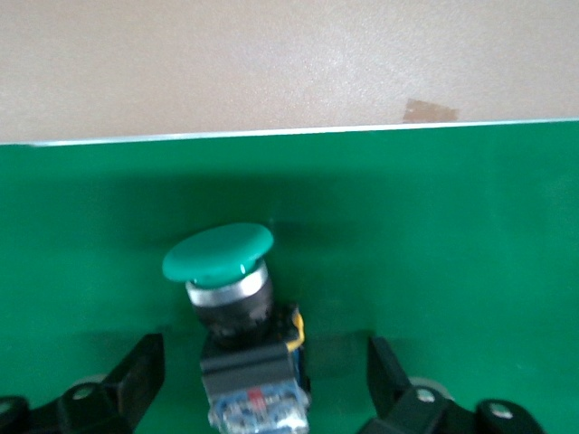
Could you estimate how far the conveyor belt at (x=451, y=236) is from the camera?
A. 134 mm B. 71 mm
A
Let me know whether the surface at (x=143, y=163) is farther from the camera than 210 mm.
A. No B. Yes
A
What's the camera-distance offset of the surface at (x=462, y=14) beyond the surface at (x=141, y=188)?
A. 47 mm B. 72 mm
A
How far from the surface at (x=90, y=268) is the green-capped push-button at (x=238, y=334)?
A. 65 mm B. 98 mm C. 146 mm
A
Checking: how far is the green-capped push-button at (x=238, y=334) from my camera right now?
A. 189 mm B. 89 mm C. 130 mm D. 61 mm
C
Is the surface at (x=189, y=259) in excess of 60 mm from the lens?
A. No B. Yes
B
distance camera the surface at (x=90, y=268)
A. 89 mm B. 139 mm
B
